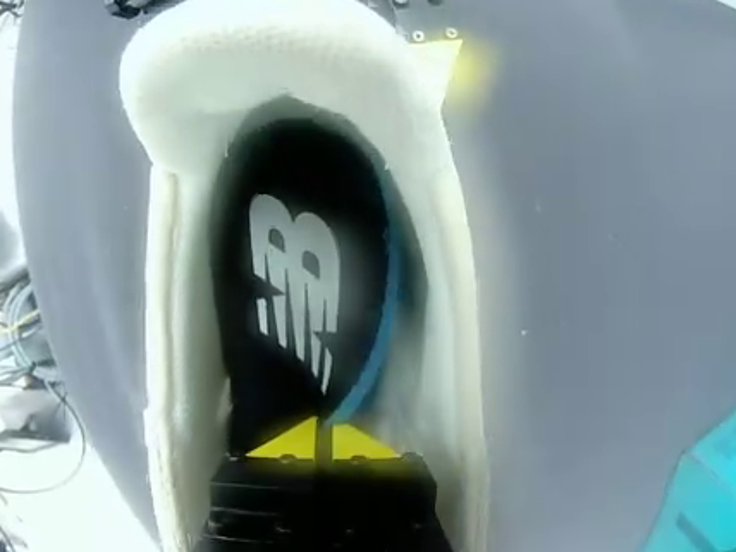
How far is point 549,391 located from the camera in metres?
0.16

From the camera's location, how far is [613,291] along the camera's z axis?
0.16 metres

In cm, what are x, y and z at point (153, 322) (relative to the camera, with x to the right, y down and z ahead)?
(-5.0, 1.1, 7.4)

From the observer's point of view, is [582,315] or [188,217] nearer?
[188,217]

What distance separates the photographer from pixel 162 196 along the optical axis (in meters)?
0.07

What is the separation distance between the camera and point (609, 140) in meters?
0.15

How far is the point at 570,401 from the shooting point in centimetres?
16.4

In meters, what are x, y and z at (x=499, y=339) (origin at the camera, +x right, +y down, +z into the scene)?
(0.061, 0.029, 0.158)

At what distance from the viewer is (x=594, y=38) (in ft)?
0.45

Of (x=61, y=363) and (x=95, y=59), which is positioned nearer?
(x=95, y=59)

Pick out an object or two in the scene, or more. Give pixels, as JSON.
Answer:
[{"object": "black insole", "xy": [298, 284]}]

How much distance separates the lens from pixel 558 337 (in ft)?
0.52

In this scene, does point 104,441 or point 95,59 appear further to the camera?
point 104,441

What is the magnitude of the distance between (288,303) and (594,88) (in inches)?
7.12

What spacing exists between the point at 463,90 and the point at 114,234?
17.9cm

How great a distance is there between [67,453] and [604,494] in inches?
42.60

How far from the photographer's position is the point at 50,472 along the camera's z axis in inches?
25.57

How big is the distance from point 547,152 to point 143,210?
19.1cm
